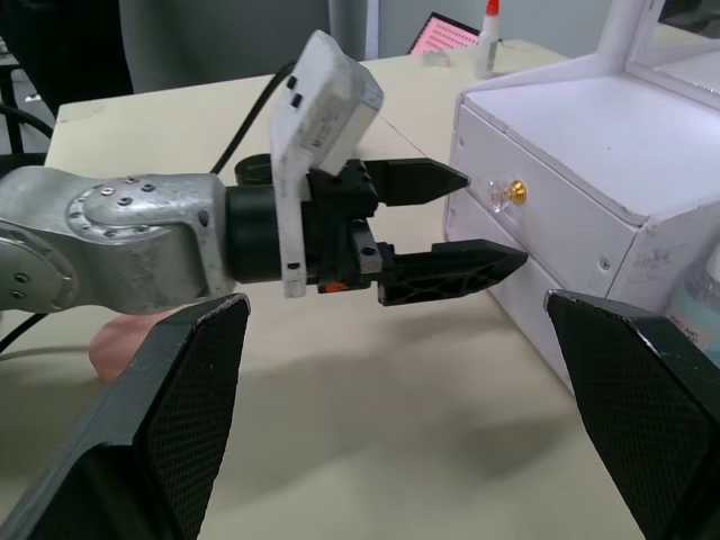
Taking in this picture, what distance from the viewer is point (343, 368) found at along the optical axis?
0.266m

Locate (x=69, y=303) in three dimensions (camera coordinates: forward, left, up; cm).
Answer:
(19.4, 12.8, -1.7)

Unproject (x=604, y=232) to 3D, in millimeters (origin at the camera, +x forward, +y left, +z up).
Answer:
(193, -106, 14)

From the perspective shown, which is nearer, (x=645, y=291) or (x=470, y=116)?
(x=645, y=291)

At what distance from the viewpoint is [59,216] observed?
17.9 centimetres

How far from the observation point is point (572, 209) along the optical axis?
0.690 feet

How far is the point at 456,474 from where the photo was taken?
0.217 metres

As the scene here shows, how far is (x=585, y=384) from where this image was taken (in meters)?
0.088

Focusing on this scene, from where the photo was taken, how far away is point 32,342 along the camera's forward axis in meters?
0.287

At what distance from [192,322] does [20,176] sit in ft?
0.565

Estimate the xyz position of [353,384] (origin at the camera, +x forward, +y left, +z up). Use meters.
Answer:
(0.257, 0.004, -0.070)

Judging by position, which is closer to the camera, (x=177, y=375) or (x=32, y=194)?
(x=177, y=375)

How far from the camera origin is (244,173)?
0.407 m

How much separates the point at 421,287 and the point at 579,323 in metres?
0.119

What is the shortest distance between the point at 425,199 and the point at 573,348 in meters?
0.188

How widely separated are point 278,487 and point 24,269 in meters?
0.147

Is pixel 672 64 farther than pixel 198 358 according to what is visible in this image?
Yes

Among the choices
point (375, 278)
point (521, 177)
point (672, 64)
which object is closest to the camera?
point (375, 278)

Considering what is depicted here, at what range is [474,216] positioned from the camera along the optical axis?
296 millimetres

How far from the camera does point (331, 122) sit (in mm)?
163

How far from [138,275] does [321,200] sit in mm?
82

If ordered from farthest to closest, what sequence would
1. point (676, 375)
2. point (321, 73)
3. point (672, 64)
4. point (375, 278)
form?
1. point (672, 64)
2. point (375, 278)
3. point (321, 73)
4. point (676, 375)
